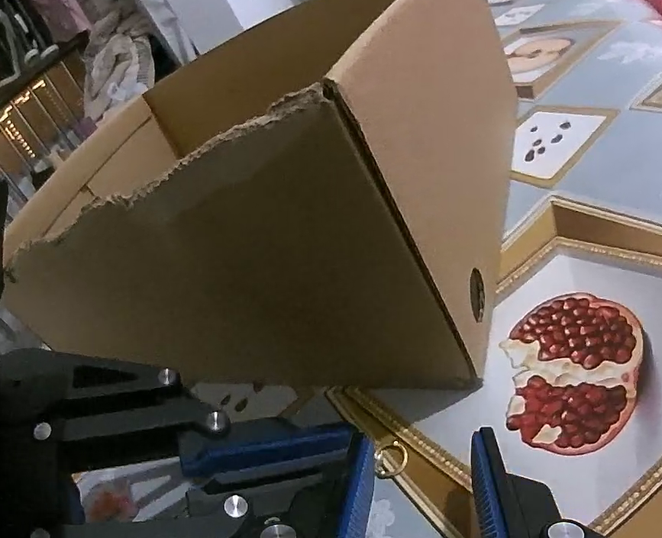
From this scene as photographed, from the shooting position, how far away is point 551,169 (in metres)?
0.209

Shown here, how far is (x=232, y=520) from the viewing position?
11.6cm

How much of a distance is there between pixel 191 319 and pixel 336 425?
7.0 centimetres

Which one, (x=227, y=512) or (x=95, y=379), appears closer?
(x=227, y=512)

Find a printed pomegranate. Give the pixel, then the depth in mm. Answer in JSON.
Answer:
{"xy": [576, 378], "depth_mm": 131}

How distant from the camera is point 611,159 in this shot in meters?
0.185

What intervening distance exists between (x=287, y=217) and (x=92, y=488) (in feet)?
0.690

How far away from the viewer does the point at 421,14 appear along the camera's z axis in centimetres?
13.4

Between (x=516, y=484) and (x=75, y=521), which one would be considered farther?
(x=75, y=521)

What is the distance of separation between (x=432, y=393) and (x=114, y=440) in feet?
0.370

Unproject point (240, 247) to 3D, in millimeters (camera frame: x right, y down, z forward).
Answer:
(-26, -6, 132)

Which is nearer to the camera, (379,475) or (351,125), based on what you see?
(351,125)

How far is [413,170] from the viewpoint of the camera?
116mm

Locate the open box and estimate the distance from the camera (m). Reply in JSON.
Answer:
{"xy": [297, 243], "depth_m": 0.123}

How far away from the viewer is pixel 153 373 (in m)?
0.161

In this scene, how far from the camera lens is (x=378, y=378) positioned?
16.8 cm

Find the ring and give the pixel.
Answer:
[389,462]

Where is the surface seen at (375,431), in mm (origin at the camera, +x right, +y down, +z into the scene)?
(15, 58, 162)

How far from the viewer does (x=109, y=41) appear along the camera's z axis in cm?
191.0

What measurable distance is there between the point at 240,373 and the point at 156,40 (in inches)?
87.03
